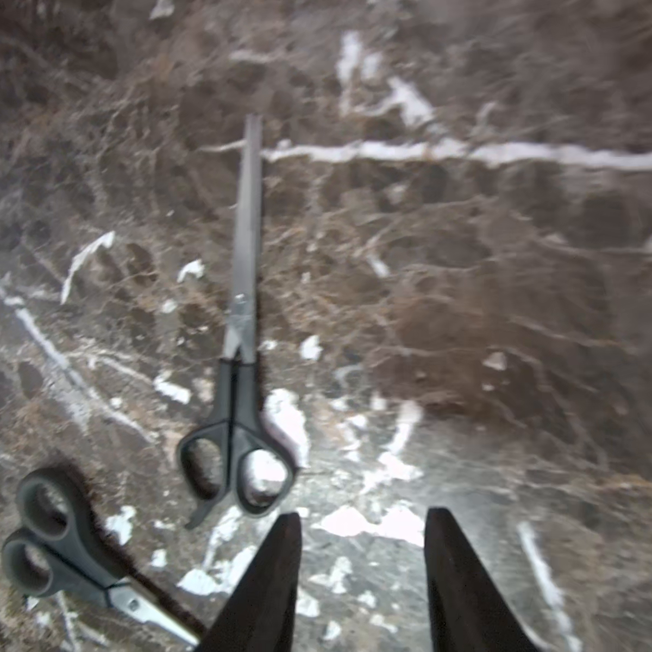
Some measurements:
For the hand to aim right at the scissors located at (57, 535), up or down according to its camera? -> down
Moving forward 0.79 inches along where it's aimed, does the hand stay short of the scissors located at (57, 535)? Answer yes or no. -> yes
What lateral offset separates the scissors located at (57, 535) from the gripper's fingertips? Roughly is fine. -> 6 inches left
